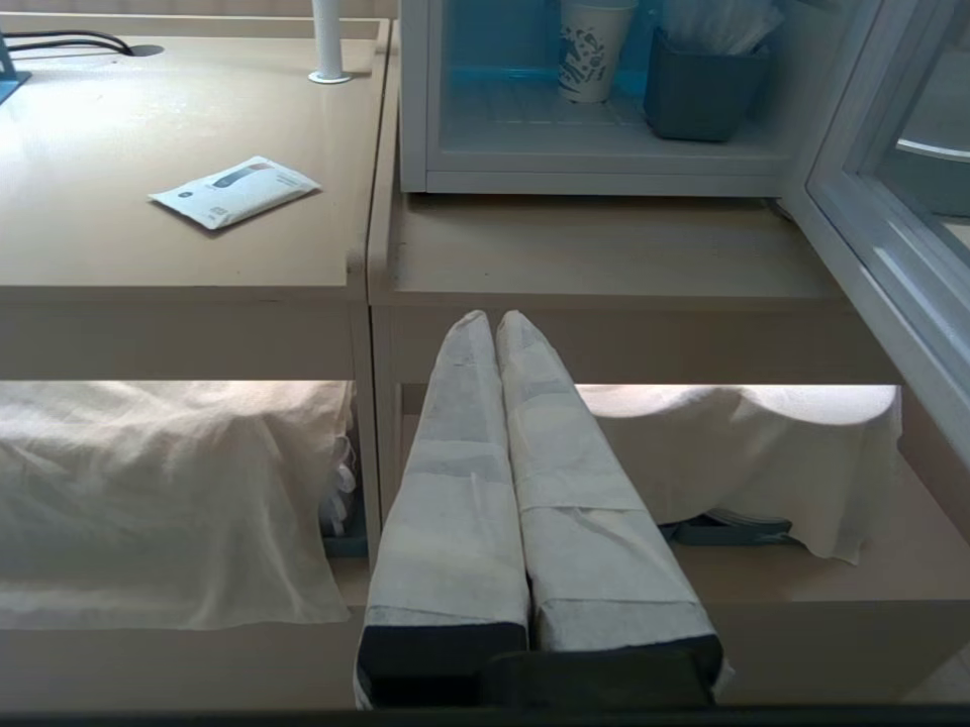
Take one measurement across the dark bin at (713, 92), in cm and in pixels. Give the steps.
True size ≈ 9.0 cm
Opposite edges: (648, 81), (753, 99)
Apparent size = √((753 − 648)² + (99 − 81)²) = 107 px
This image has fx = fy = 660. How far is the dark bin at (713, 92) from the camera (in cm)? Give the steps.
Depth = focal length × true size ÷ apparent size = 660 × 9.0 ÷ 107 = 55.5 cm
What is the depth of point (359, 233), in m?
0.52
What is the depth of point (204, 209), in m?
0.58
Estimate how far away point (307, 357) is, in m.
0.56
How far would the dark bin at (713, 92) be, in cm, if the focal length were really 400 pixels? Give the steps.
Depth = focal length × true size ÷ apparent size = 400 × 9.0 ÷ 107 = 33.6 cm
